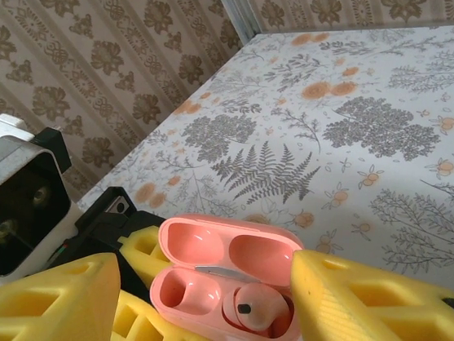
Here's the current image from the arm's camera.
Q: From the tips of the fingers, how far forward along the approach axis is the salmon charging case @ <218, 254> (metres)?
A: About 0.024 metres.
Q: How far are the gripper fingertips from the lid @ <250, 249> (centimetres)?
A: 3.1 centimetres, roughly.
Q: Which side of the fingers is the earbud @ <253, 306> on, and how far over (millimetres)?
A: That's 17 millimetres to the right.
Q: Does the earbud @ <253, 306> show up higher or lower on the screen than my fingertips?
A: The earbud @ <253, 306> is lower in the camera image.
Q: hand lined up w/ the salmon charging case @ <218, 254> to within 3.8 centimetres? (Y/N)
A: Y
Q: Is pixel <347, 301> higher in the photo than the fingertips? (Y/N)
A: N.
